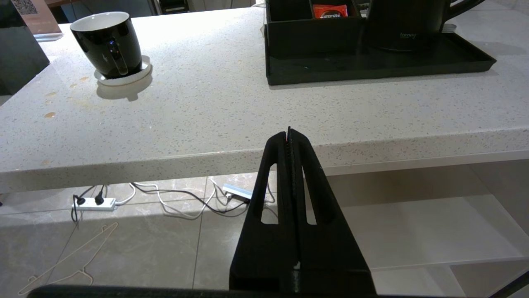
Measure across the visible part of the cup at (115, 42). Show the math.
True size ≈ 8.4 cm
Opposite edges: (85, 53), (136, 36)
Size in pixels = √((136 − 85)² + (53 − 36)²) = 54 px
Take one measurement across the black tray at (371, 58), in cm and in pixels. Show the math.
True size ≈ 37.1 cm
Opposite edges: (266, 57), (496, 61)
Size in pixels = √((496 − 266)² + (61 − 57)²) = 230 px
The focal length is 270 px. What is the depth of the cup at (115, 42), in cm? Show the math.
Depth = focal length × true size ÷ size in pixels = 270 × 8.4 ÷ 54 = 42.0 cm
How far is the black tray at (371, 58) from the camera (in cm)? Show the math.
Depth = focal length × true size ÷ size in pixels = 270 × 37.1 ÷ 230 = 43.6 cm
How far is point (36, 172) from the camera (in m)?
0.320
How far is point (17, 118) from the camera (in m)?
0.403
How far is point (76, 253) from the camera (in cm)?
115.7
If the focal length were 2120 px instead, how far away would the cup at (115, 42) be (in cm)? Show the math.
Depth = focal length × true size ÷ size in pixels = 2120 × 8.4 ÷ 54 = 329.8 cm
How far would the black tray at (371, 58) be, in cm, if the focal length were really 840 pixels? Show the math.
Depth = focal length × true size ÷ size in pixels = 840 × 37.1 ÷ 230 = 135.5 cm
